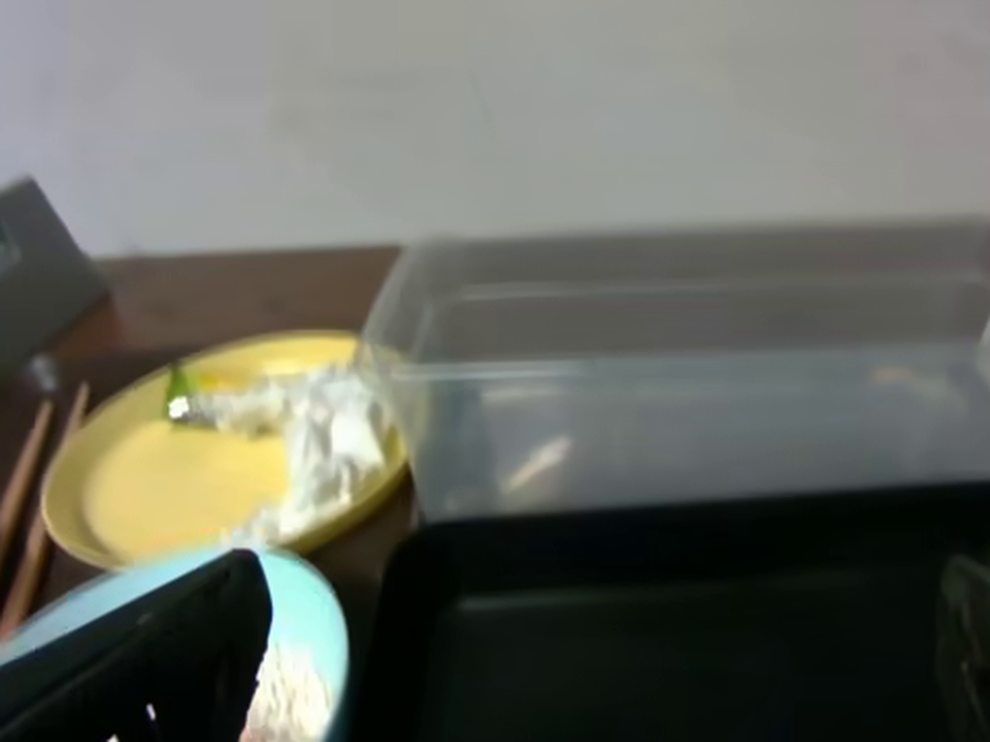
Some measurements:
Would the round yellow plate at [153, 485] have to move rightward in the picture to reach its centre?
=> Yes
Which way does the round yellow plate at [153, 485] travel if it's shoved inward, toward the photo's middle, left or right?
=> Right
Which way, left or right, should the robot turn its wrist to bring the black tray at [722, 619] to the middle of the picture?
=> Right
